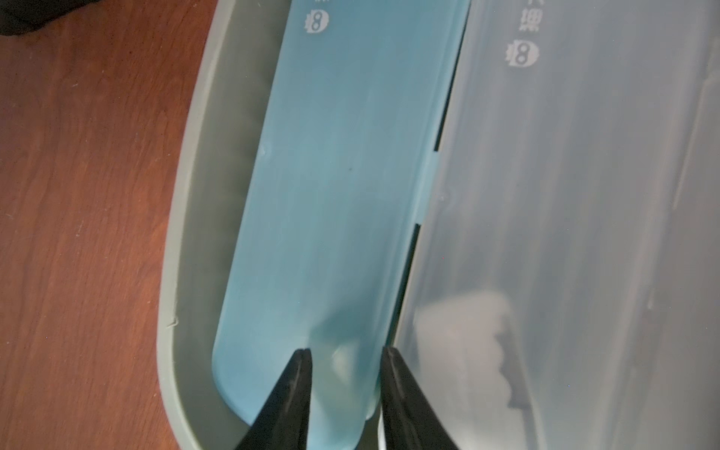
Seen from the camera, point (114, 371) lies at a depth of 177 mm.
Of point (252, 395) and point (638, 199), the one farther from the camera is point (252, 395).
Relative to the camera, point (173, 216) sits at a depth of 109 mm.
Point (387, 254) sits 105 mm from the camera.
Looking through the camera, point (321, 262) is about 111 mm away.
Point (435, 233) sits 103 mm from the camera.
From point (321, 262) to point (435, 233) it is 50 mm.
